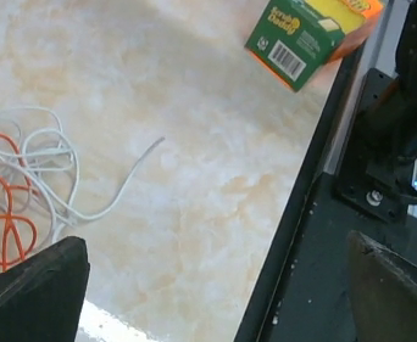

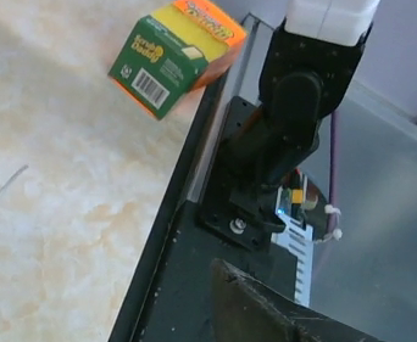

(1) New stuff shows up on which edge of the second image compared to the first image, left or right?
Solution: right
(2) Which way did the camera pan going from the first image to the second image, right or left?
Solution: right
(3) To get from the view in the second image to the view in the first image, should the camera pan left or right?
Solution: left
